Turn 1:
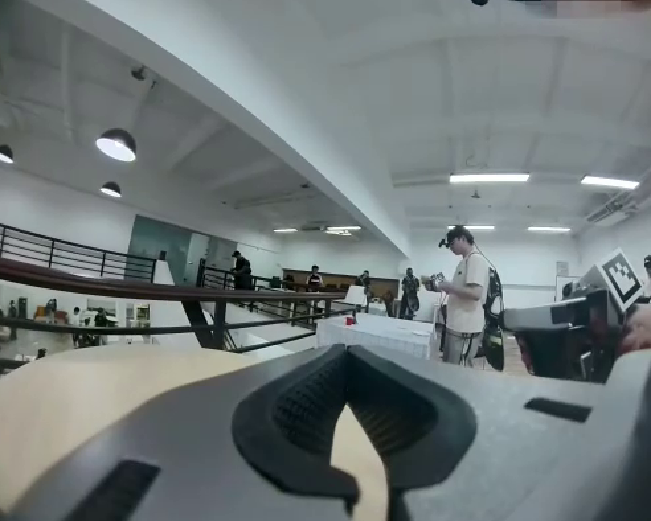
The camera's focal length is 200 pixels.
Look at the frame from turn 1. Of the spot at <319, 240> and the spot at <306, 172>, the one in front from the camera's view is the spot at <306, 172>.
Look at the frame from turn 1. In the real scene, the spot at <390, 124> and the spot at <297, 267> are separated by 18.1 feet, point to point.
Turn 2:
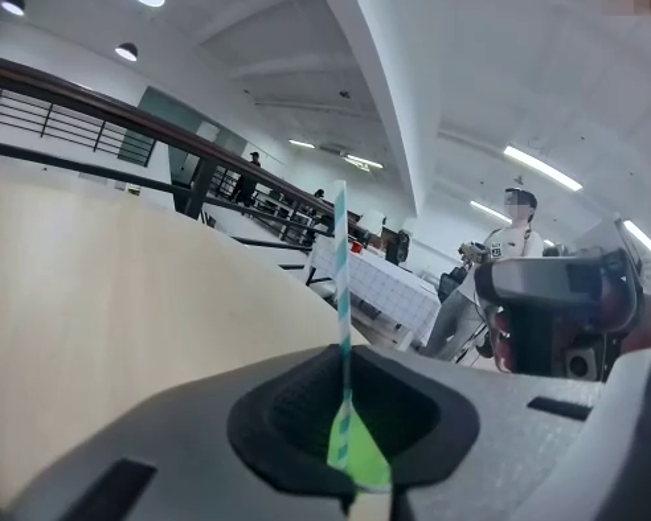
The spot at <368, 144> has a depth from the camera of 17.2 feet.
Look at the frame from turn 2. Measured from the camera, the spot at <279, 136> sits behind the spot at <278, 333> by 19.9 feet.
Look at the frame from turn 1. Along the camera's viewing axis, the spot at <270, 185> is 18.1 feet out.
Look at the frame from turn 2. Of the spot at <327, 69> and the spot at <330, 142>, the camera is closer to the spot at <327, 69>.
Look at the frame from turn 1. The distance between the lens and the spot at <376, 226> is 11.3 feet.
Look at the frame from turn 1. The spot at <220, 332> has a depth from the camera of 3.9 feet.
